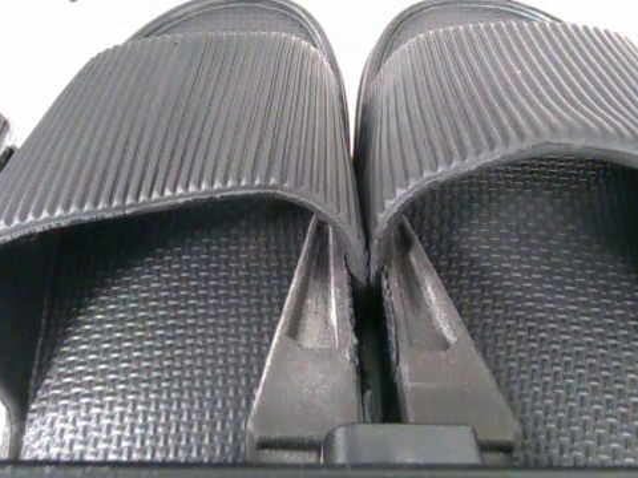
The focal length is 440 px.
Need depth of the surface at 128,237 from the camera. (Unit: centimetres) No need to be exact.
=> 12 cm
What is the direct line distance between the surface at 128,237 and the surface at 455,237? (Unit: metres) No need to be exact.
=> 0.09 m
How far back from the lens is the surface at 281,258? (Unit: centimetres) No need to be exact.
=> 11 cm
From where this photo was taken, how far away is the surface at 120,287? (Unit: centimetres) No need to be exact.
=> 11 cm
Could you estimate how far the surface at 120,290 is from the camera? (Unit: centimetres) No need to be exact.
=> 11 cm
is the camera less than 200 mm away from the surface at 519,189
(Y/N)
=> Y
